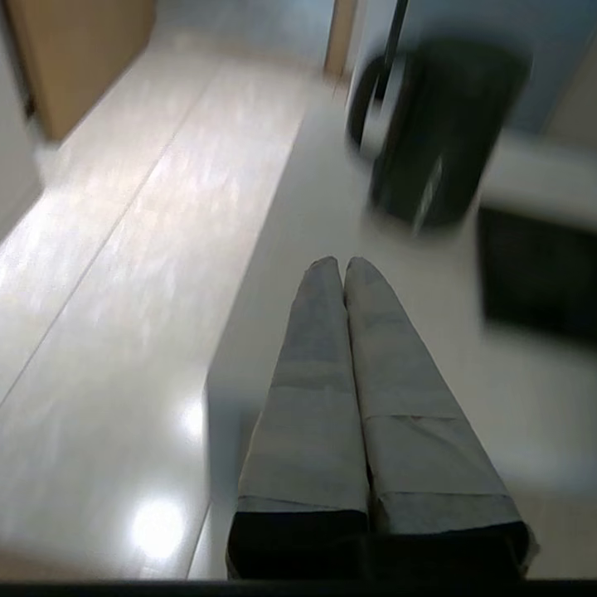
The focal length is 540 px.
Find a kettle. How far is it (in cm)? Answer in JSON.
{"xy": [462, 75], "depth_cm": 55.8}
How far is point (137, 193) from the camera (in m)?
2.044
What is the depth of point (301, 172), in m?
0.784
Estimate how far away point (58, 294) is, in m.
1.705
